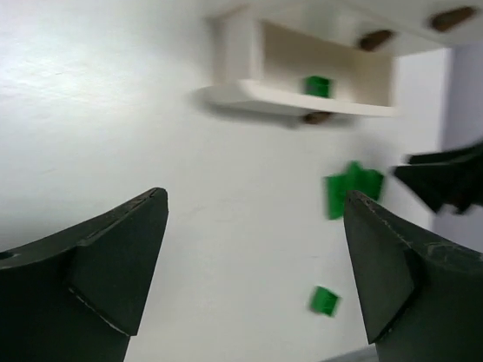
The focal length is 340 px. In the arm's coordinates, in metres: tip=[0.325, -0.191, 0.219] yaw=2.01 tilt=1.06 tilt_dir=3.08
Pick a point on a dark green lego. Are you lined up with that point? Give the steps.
Dark green lego: at (316, 85)
Spot straight below the gripper: (114, 176)
Offset right in the image: about 0.243 m
Offset up in the image: about 0.110 m
Image right, in the arm's axes = (cos(yaw), sin(yaw)) = (cos(2.01), sin(2.01)) = (-0.425, 0.905)
Image up, in the arm's axes = (-sin(yaw), cos(yaw)) = (-0.905, -0.425)
Move = offset right * image right + offset up * image up = 0.243 * (-0.425, 0.905) + 0.110 * (-0.905, -0.425) = (-0.203, 0.173) m
Target = tip + move = (0.325, -0.191) + (-0.203, 0.173) = (0.122, -0.018) m
Length of the move = sqrt((-0.203)^2 + 0.173^2) = 0.267 m
Lined up (within 0.02 m)? 0.267 >= 0.02, so no
